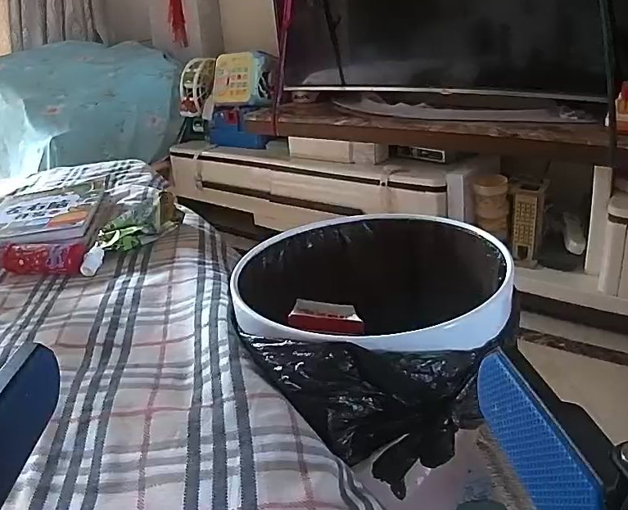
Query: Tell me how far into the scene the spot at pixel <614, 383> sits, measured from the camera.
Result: ~35.3 in
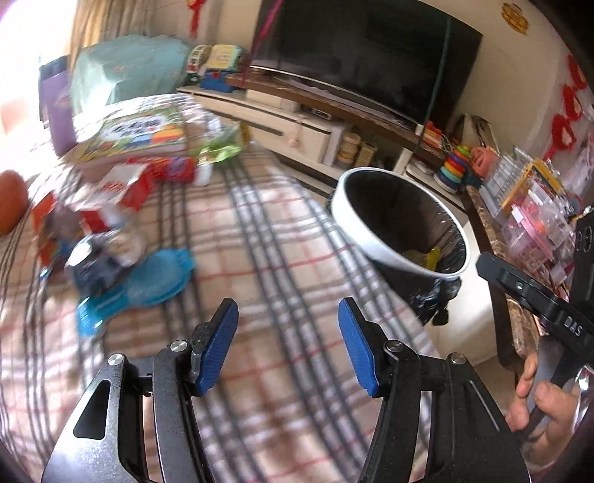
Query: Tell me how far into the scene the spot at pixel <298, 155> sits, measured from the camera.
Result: ~45.7 in
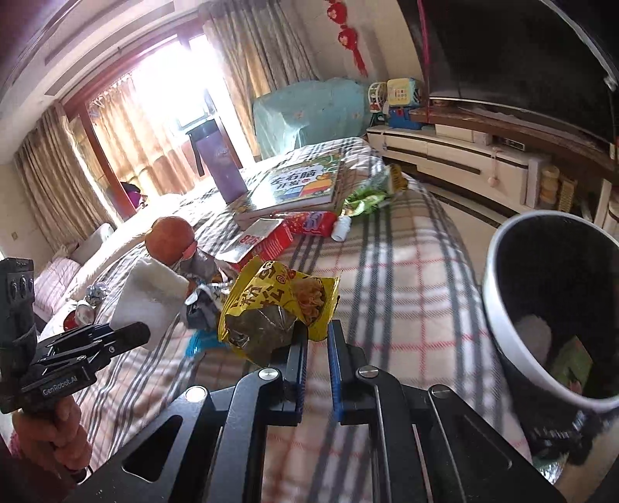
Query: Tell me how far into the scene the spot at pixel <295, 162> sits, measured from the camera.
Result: ~20.4 in
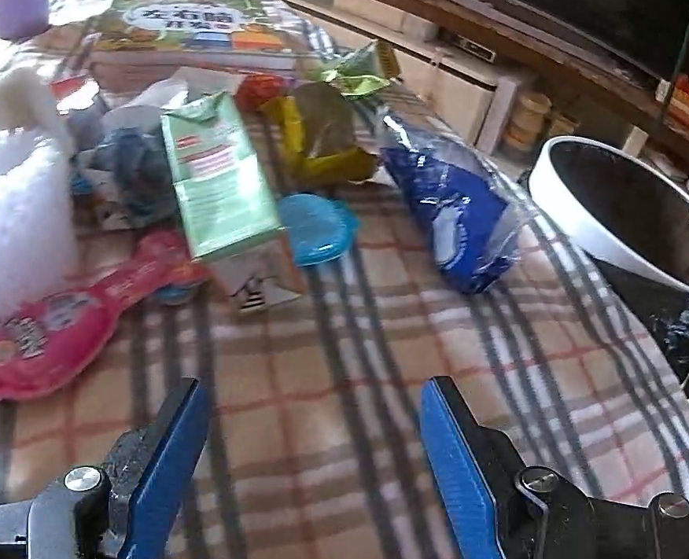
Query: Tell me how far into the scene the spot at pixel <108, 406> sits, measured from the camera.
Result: ~5.9 in
